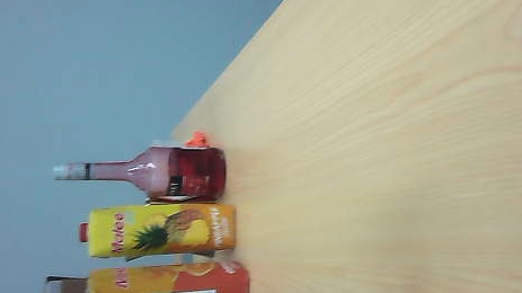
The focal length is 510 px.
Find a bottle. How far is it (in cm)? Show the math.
Pixel: (175, 175)
Endpoints: (54, 174), (224, 174)
Size in pixels = 224 - 54 = 170 px
Real size ≈ 28.4 cm
Distance from the camera = focal length * real size / size in pixels = 510 * 28.4 / 170 = 85.2 cm
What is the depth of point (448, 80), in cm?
37.6
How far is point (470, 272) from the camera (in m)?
0.352
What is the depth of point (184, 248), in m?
0.829
